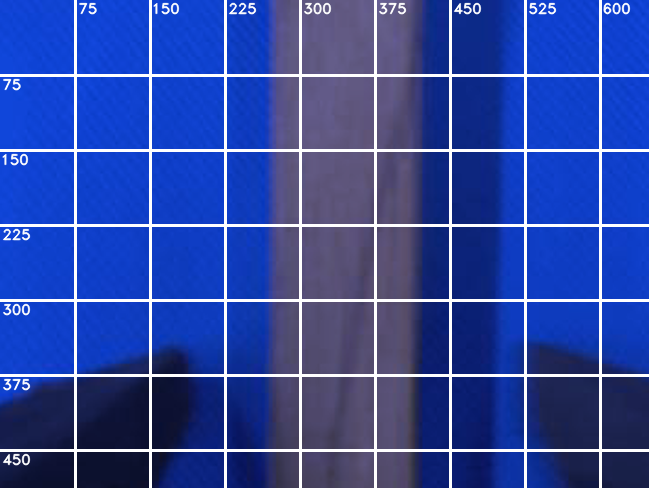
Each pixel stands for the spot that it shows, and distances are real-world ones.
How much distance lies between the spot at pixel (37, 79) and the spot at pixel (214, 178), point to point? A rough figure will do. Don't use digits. Three centimetres
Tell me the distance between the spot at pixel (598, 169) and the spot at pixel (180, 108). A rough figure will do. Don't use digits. Six centimetres
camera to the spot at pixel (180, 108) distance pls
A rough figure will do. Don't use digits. Seventeen centimetres
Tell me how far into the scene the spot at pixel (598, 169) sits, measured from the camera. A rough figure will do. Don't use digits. Seventeen centimetres
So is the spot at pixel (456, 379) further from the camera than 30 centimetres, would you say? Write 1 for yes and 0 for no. 0
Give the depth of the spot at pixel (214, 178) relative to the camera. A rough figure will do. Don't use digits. Sixteen centimetres
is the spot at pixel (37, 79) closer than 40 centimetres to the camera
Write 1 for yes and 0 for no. 1
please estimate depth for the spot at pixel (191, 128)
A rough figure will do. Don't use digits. Seventeen centimetres
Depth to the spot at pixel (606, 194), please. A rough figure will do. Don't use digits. Seventeen centimetres
